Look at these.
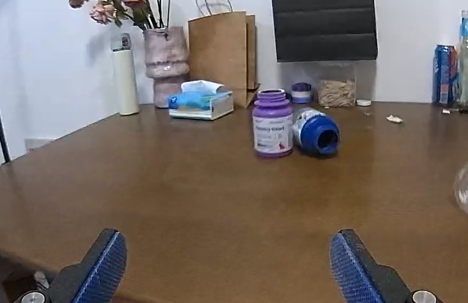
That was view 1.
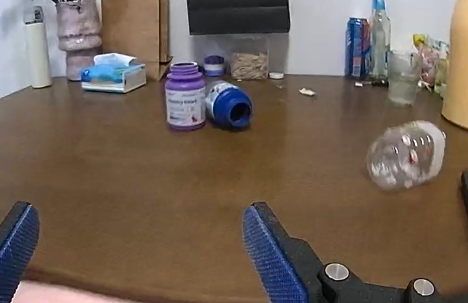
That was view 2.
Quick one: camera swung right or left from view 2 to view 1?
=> left
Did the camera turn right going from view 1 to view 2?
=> yes
